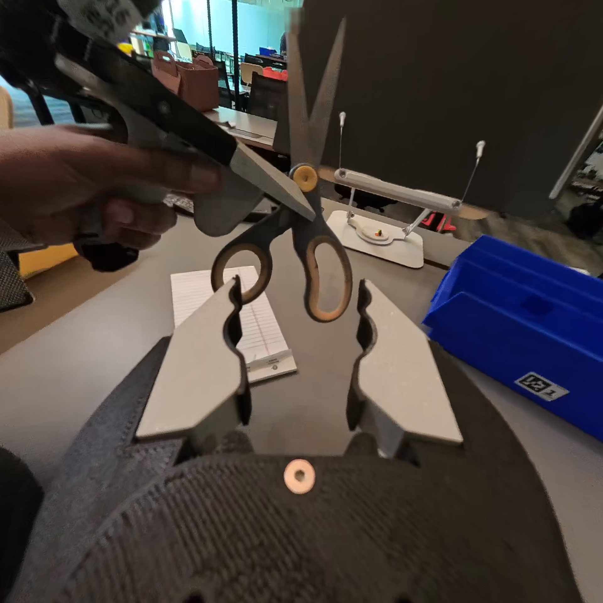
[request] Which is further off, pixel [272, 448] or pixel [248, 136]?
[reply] pixel [248, 136]
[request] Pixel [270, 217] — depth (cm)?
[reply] approximately 18.1 cm
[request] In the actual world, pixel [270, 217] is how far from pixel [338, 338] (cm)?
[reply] approximately 21.7 cm
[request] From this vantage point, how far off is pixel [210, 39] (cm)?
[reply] approximately 436.0 cm
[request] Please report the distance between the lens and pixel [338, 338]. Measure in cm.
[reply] approximately 35.2 cm
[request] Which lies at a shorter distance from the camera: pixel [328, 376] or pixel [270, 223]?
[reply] pixel [270, 223]
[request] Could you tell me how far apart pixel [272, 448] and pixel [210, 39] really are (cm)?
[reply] approximately 640.1 cm
